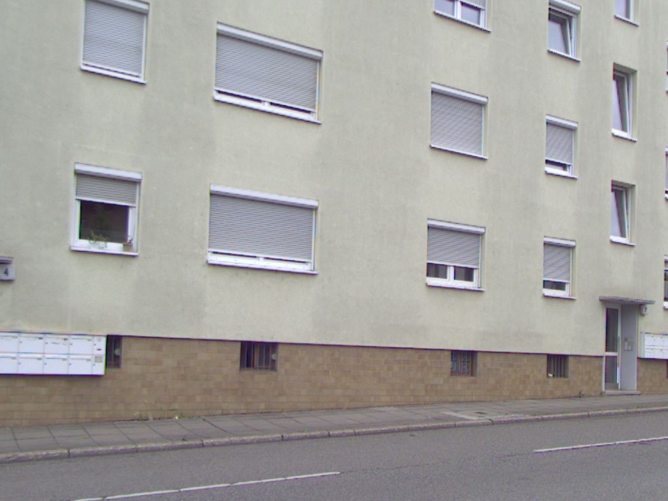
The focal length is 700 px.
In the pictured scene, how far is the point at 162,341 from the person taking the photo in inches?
484

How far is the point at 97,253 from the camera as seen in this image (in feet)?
39.1

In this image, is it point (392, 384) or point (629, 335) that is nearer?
point (392, 384)

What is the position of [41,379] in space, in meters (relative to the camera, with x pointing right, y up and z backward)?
(-4.74, -2.03, -11.32)

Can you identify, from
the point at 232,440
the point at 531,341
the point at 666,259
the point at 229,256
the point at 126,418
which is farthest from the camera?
the point at 666,259

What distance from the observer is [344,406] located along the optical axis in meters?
13.6

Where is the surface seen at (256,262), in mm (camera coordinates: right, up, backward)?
(-1458, -233, -13236)

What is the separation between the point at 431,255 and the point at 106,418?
7578 mm

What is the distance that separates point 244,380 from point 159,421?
2.00 m

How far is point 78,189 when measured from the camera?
472 inches

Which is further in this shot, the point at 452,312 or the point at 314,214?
the point at 452,312

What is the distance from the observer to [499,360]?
16.0 metres

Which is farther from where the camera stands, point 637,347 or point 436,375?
point 637,347

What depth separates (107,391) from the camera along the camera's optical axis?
38.7ft

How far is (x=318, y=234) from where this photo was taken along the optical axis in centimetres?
1401

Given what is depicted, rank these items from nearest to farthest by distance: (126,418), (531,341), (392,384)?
(126,418)
(392,384)
(531,341)

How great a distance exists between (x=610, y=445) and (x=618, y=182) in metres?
11.8

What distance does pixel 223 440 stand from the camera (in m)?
10.2

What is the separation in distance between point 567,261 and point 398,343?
5.53 meters

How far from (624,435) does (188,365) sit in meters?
7.33

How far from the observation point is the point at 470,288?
15767mm

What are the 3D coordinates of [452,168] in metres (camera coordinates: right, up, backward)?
(2.65, 1.75, -15.84)

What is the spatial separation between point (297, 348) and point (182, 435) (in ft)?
12.5
